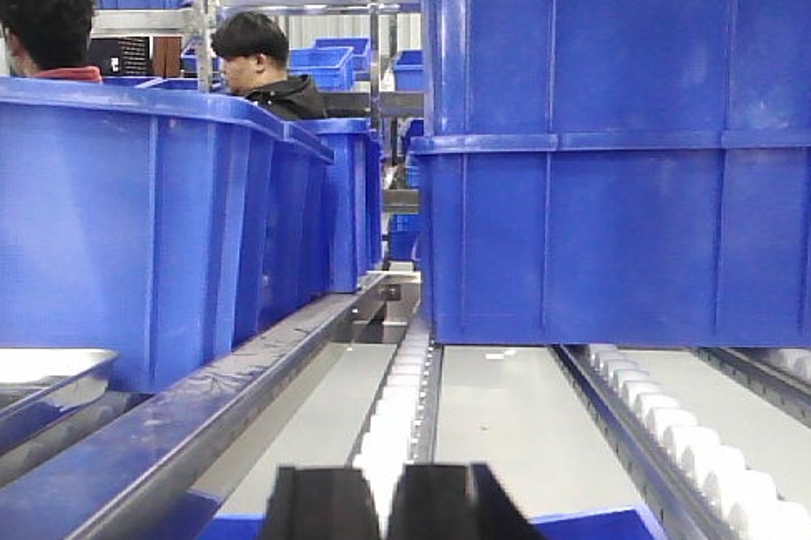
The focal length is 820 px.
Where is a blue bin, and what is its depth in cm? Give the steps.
Pixel: (22, 211)
Opposite edges: (42, 345), (62, 83)
Span in the image = sqrt((62 - 42)^2 + (345 - 83)^2) = 263 px
Real span ≈ 14.5 cm
Depth = focal length * real span / span in the image = 820 * 14.5 / 263 = 45.2 cm
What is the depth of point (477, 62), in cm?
68.2
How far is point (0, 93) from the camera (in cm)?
44.3
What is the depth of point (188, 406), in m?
0.38
